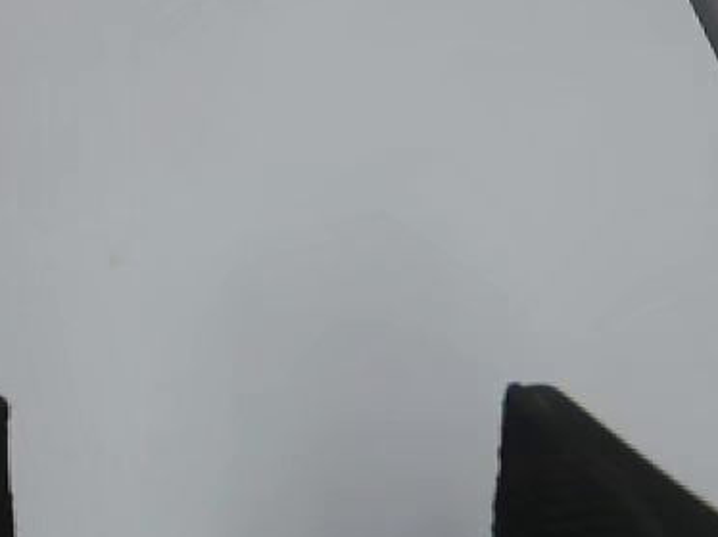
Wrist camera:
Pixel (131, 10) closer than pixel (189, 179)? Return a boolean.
false
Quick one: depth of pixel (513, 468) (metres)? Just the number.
0.115
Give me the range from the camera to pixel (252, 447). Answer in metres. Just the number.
0.380
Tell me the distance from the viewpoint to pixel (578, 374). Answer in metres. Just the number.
0.413
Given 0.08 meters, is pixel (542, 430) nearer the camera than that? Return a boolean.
false
